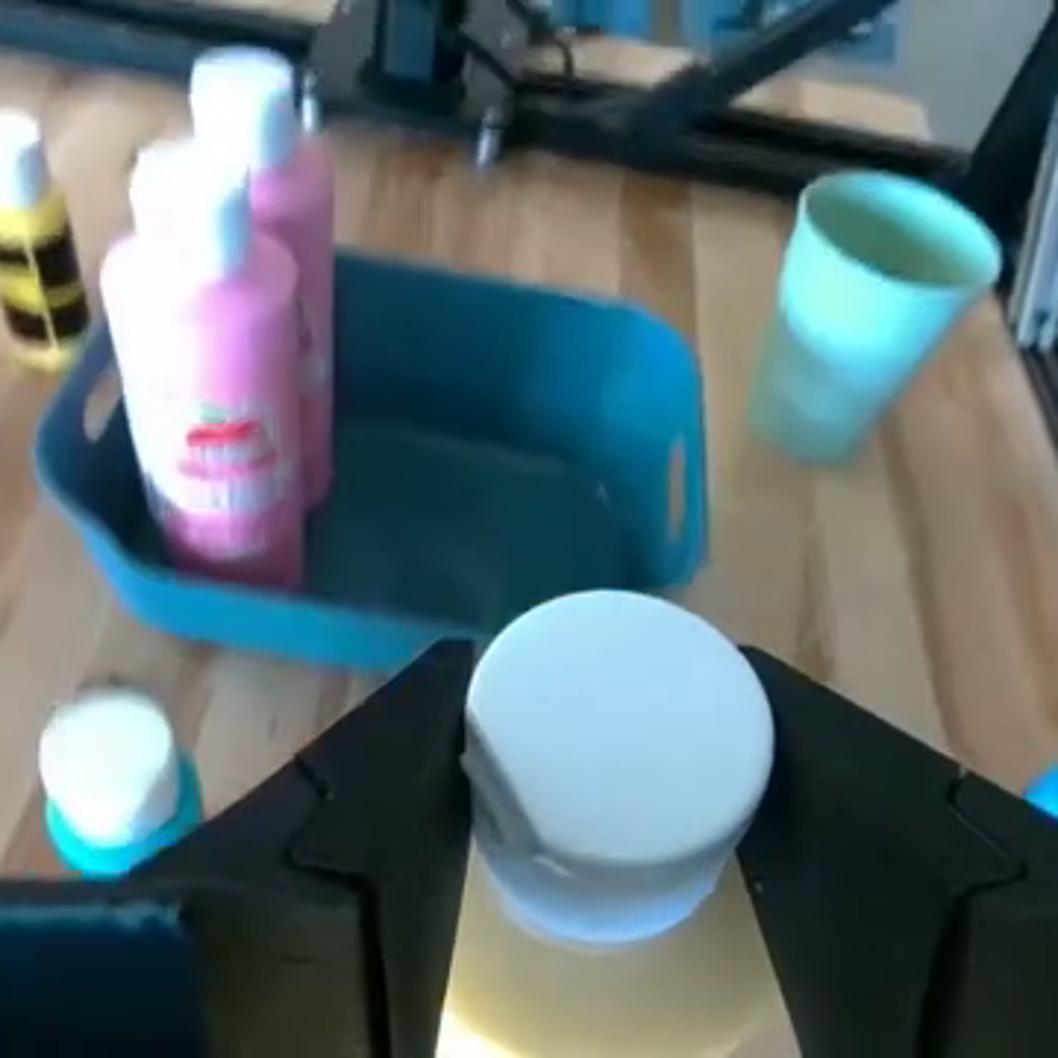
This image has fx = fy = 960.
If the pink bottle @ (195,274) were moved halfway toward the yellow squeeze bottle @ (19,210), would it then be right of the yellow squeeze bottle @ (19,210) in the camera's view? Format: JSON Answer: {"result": "yes"}
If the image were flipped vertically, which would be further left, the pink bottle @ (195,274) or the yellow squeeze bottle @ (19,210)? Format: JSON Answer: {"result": "the yellow squeeze bottle"}
